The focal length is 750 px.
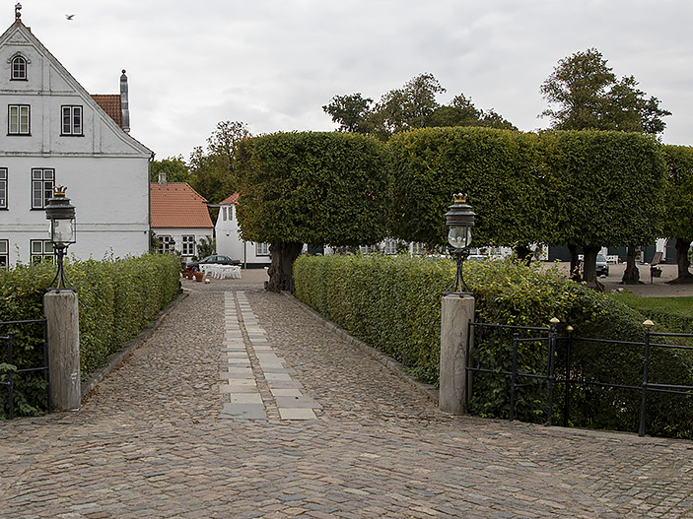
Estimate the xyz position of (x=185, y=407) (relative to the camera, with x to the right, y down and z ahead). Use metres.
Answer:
(-1.89, 1.73, 8.63)

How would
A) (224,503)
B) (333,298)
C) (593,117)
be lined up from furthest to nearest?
(593,117), (333,298), (224,503)

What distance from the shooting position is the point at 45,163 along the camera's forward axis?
96.4ft

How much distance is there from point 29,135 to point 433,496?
92.1ft

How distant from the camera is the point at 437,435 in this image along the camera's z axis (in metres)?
7.71

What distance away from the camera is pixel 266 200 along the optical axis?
30.0 metres

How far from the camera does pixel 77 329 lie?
27.2 feet

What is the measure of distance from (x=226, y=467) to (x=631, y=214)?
1144 inches

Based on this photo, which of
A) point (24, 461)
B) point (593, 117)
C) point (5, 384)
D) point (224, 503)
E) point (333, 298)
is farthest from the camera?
point (593, 117)

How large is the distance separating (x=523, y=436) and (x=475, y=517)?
2846mm

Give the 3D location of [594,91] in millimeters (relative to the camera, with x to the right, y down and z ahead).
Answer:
(15223, -10561, 49342)

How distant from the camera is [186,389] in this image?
978cm

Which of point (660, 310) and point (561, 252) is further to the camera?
point (561, 252)

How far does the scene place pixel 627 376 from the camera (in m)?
8.81

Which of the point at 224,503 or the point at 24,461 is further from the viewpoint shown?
the point at 24,461

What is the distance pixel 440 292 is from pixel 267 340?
6.62 metres

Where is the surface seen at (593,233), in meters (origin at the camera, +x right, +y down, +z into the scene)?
(9.75, -1.05, 31.87)

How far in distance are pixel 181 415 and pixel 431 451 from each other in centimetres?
284

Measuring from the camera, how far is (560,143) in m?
31.5

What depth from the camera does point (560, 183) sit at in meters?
31.4

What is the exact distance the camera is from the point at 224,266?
45.5 meters

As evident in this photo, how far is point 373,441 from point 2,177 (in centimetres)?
2659

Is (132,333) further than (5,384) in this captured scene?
Yes
